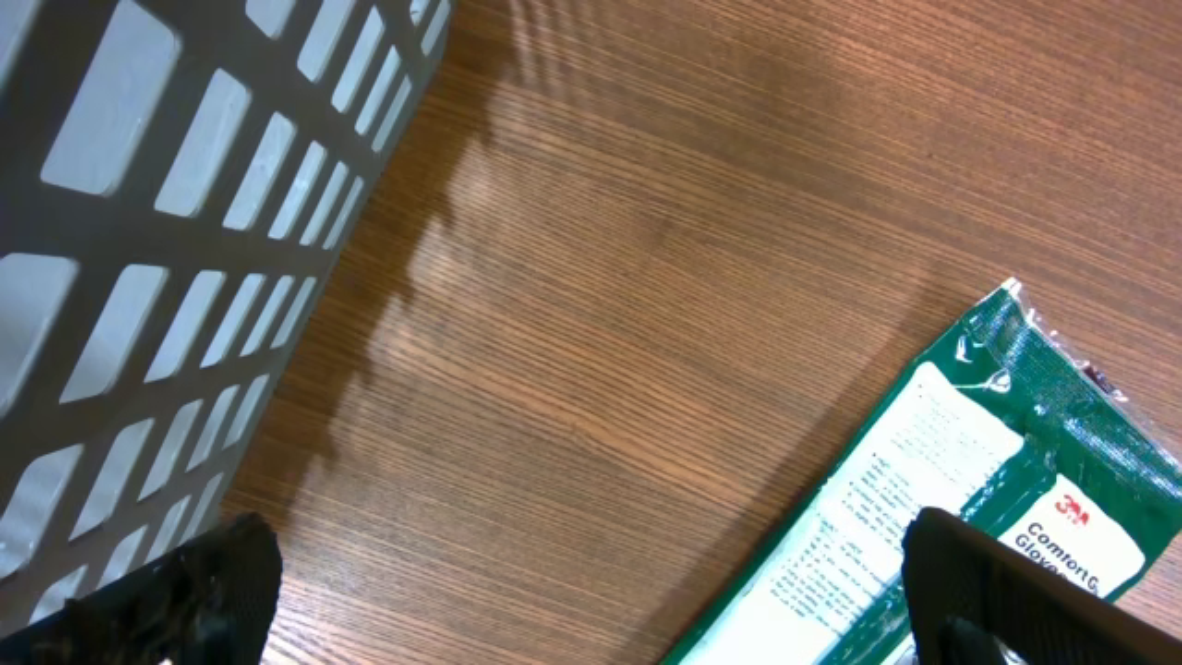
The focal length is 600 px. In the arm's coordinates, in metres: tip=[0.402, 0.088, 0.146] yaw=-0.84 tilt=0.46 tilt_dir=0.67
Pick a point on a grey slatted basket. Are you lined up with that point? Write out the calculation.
Grey slatted basket: at (204, 117)
Going straight down, the gripper lands at: (579, 416)
Error right in the picture ~ -0.066 m
Error up in the picture ~ 0.070 m
Picture right, in the arm's axes = (cos(yaw), sin(yaw)) = (cos(-0.84), sin(-0.84)) = (0.667, -0.745)
Picture up, in the arm's axes = (-sin(yaw), cos(yaw)) = (0.745, 0.667)
Move = error right * picture right + error up * picture up = -0.066 * (0.667, -0.745) + 0.070 * (0.745, 0.667) = (0.008, 0.096) m
New position = tip + move = (0.402, 0.088) + (0.008, 0.096) = (0.410, 0.184) m
Distance to move = sqrt(0.008**2 + 0.096**2) = 0.096 m
Lined up (within 0.02 m)? 0.096 >= 0.02, so no
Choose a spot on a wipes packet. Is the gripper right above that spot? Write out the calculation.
Wipes packet: at (1003, 440)
Going straight down, the gripper lands at: (579, 416)
Error right in the picture ~ 0.176 m
Error up in the picture ~ -0.009 m
Picture right, in the arm's axes = (cos(yaw), sin(yaw)) = (cos(-0.84), sin(-0.84)) = (0.667, -0.745)
Picture up, in the arm's axes = (-sin(yaw), cos(yaw)) = (0.745, 0.667)
Move = error right * picture right + error up * picture up = 0.176 * (0.667, -0.745) + (-0.009) * (0.745, 0.667) = (0.111, -0.137) m
New position = tip + move = (0.402, 0.088) + (0.111, -0.137) = (0.513, -0.049) m
Distance to move = sqrt(0.111**2 + (-0.137)**2) = 0.176 m
Lined up (within 0.02 m)? 0.176 >= 0.02, so no
